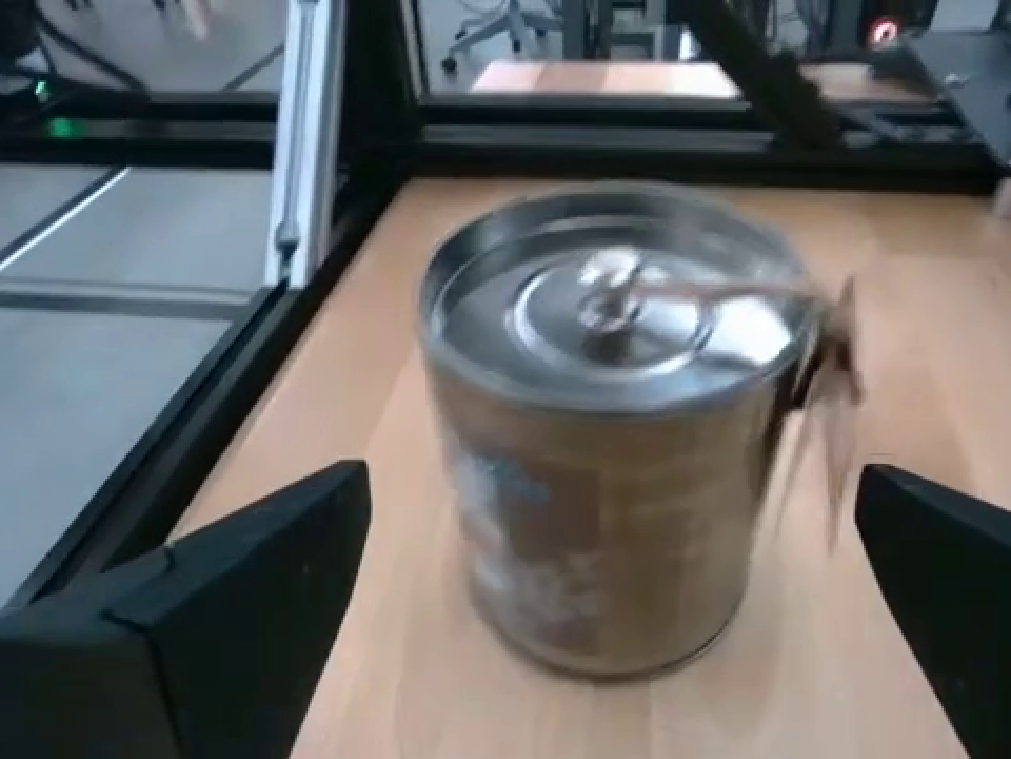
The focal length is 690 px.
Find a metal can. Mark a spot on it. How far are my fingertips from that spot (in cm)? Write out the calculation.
Where the fingertips would meet: pixel (623, 492), depth ~ 10.9 cm
Metal can: pixel (609, 391), depth ~ 11.1 cm
Forward = object depth - fingertip depth = 11.1 - 10.9 = 0.2 cm
Right of the fingertips ~ -0.2 cm
Down from the fingertips ~ -1.6 cm
Distance = sqrt(forward**2 + right**2 + down**2) = sqrt(0.2**2 + (-0.2)**2 + (-1.6)**2) = 1.6 cm
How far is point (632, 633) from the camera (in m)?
0.148
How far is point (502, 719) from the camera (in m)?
0.158
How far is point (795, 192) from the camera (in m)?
0.340
